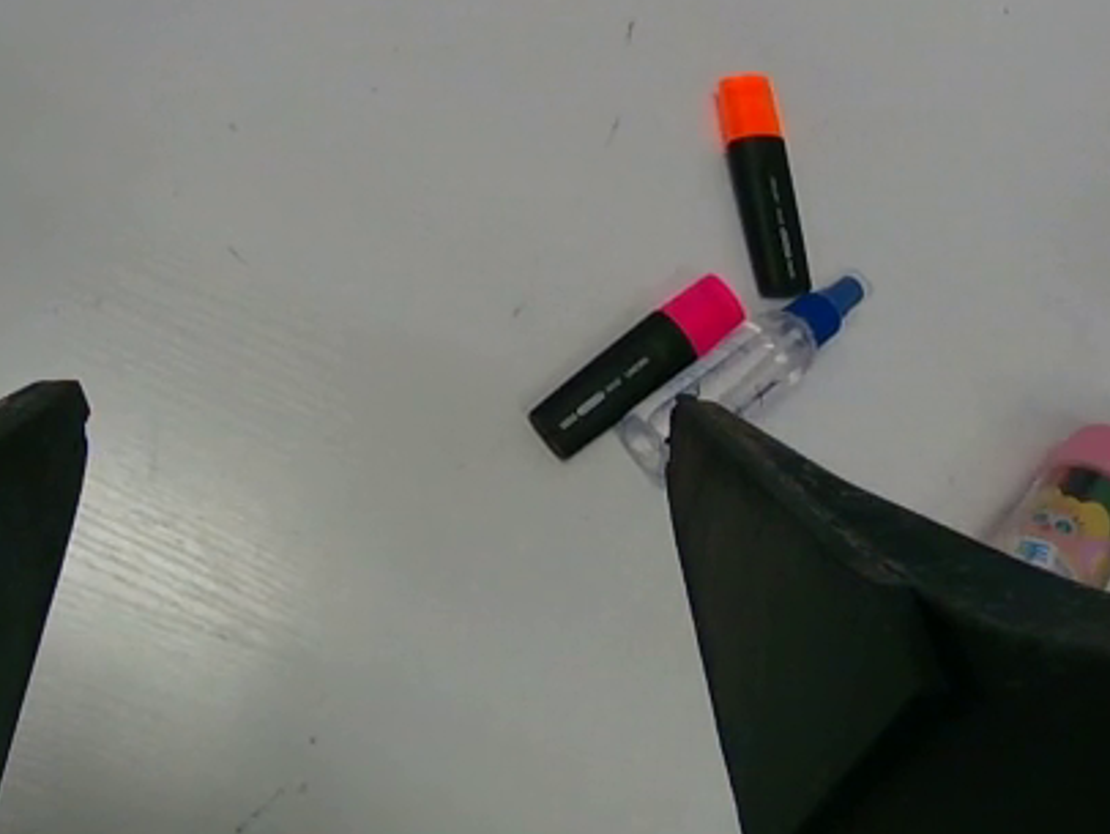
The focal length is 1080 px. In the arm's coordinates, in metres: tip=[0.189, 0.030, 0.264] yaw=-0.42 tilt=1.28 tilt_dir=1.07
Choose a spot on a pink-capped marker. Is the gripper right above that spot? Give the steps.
Pink-capped marker: pixel (701, 313)
Where the gripper would land: (227, 606)
Offset right in the picture ≈ 0.184 m
Offset up in the picture ≈ 0.120 m
Picture right, in the arm's axes = (cos(yaw), sin(yaw)) = (cos(-0.42), sin(-0.42)) = (0.913, -0.408)
Picture up, in the arm's axes = (-sin(yaw), cos(yaw)) = (0.408, 0.913)
Move = offset right * picture right + offset up * picture up = 0.184 * (0.913, -0.408) + 0.120 * (0.408, 0.913) = (0.217, 0.034) m
Target = tip + move = (0.189, 0.030) + (0.217, 0.034) = (0.406, 0.064) m
Length of the move = sqrt(0.217^2 + 0.034^2) = 0.220 m
Lined up (within 0.02 m)? 0.220 >= 0.02, so no
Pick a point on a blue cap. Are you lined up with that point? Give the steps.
Blue cap: pixel (824, 310)
Where the gripper would land: (227, 606)
Offset right in the picture ≈ 0.236 m
Offset up in the picture ≈ 0.124 m
Picture right, in the arm's axes = (cos(yaw), sin(yaw)) = (cos(-0.42), sin(-0.42)) = (0.913, -0.408)
Picture up, in the arm's axes = (-sin(yaw), cos(yaw)) = (0.408, 0.913)
Move = offset right * picture right + offset up * picture up = 0.236 * (0.913, -0.408) + 0.124 * (0.408, 0.913) = (0.266, 0.017) m
Target = tip + move = (0.189, 0.030) + (0.266, 0.017) = (0.455, 0.047) m
Length of the move = sqrt(0.266^2 + 0.017^2) = 0.267 m
Lined up (within 0.02 m)? 0.267 >= 0.02, so no
